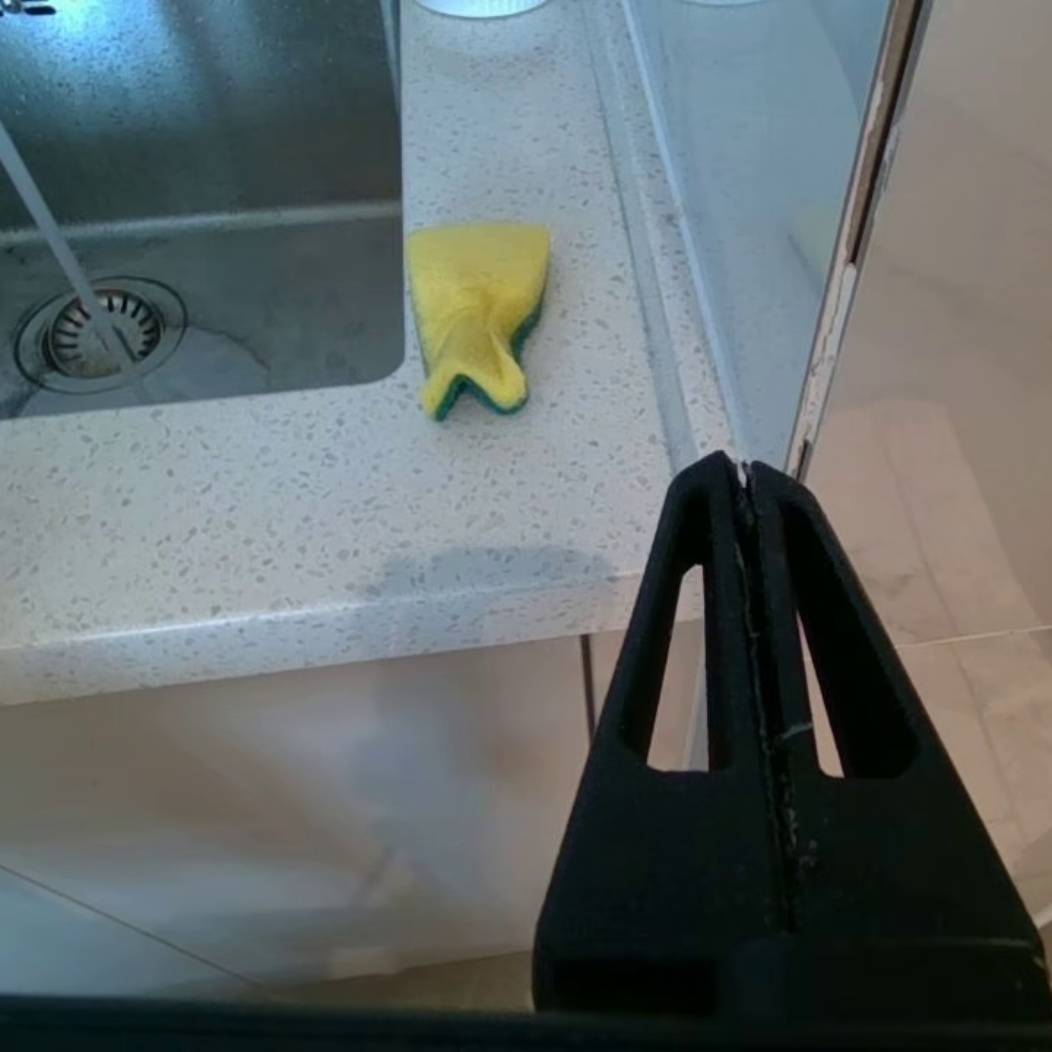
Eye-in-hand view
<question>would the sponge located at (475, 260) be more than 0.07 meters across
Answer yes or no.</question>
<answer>No.</answer>
